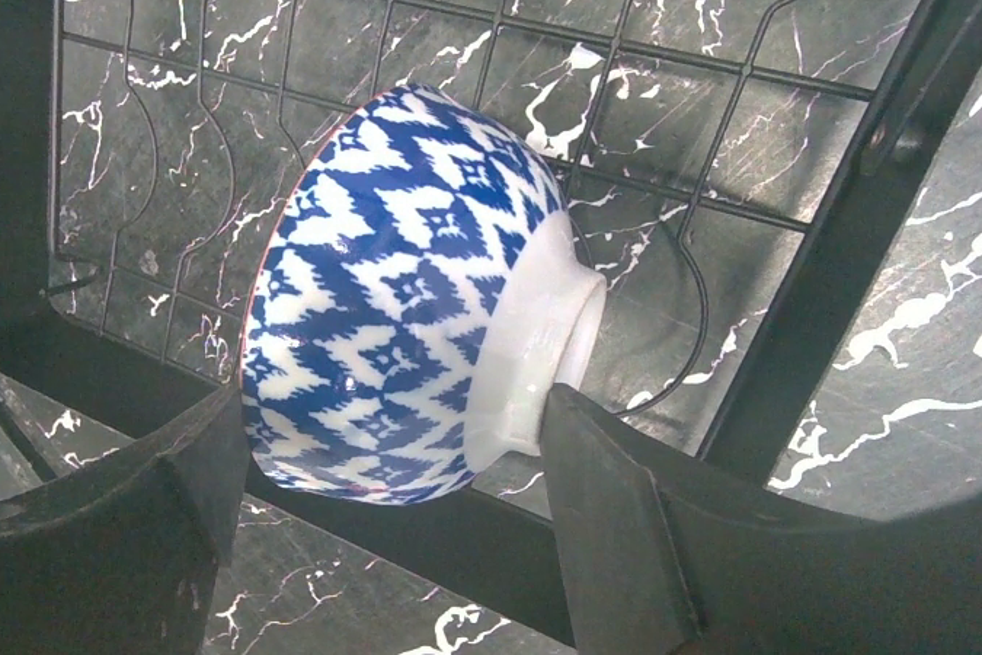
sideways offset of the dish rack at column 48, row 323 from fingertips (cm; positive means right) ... -15.0
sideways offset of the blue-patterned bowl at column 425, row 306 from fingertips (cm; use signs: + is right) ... 1.1
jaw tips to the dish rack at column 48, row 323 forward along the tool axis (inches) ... 3.7
